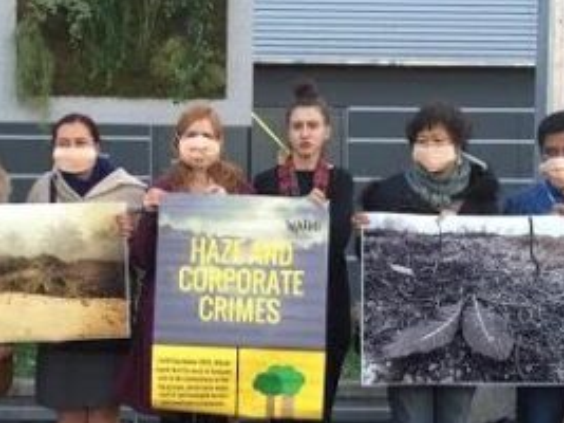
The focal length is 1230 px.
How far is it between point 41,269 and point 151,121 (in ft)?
7.58

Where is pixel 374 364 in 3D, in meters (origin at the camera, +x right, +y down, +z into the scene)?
(0.38, 0.64, 5.14)

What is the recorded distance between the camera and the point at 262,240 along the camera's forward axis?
200 inches

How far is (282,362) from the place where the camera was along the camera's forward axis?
5060 mm

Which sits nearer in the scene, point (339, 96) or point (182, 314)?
point (182, 314)

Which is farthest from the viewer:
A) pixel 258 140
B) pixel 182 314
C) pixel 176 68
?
pixel 258 140

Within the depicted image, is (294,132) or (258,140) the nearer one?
(294,132)

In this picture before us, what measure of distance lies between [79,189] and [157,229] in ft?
1.73

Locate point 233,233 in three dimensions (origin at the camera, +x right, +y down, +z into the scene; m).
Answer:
(-0.20, 0.09, 5.06)

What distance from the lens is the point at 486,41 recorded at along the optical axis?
14.9 meters

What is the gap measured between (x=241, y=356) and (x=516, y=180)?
10411mm

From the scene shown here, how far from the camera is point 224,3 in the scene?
24.5 feet

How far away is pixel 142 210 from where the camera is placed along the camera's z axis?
518cm

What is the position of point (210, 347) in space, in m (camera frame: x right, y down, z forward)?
(-0.30, 0.56, 5.05)

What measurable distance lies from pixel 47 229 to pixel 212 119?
2.79ft

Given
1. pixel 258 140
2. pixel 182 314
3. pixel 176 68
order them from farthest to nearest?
pixel 258 140, pixel 176 68, pixel 182 314

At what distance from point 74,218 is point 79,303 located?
363 mm

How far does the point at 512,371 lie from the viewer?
206 inches

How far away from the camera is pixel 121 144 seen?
14451 millimetres

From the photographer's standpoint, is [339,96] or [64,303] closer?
[64,303]

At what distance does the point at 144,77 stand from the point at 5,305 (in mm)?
2549

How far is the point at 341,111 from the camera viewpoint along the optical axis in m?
14.9

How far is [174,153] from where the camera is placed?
5.24m
